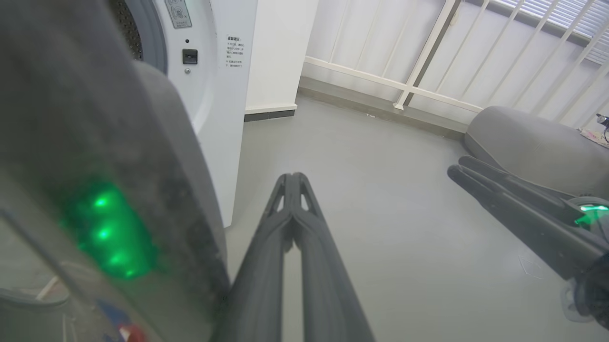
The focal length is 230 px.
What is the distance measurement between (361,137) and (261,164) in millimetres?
673

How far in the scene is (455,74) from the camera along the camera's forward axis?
1666 mm

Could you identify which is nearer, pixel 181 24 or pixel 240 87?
pixel 181 24

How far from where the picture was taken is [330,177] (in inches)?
38.94

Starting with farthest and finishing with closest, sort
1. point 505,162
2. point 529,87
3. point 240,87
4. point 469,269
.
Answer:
1. point 529,87
2. point 505,162
3. point 469,269
4. point 240,87

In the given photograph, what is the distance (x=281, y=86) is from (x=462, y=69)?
4.495ft

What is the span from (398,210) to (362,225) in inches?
8.16

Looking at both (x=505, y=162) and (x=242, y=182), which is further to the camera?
(x=505, y=162)

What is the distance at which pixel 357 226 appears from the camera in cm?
80.9

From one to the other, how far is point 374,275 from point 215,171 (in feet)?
1.739

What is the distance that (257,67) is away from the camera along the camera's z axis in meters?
1.022

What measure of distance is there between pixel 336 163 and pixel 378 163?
23.3 cm

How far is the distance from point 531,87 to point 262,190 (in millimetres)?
1999

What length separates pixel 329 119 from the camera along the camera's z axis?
144.1 centimetres

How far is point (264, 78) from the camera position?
1.083 metres

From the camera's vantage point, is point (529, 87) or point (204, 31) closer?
point (204, 31)

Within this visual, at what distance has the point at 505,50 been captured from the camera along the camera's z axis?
4.890ft

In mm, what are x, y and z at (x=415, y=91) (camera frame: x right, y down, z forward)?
(841, -551, 1721)

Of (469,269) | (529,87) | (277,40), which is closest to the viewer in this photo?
(469,269)

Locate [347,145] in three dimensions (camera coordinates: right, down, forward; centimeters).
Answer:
(23.5, -10.6, 124.2)

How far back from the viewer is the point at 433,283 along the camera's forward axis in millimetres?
689

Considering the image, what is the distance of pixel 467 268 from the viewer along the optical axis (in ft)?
2.504

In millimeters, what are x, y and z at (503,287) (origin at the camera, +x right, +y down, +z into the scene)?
(660, 402, 732)
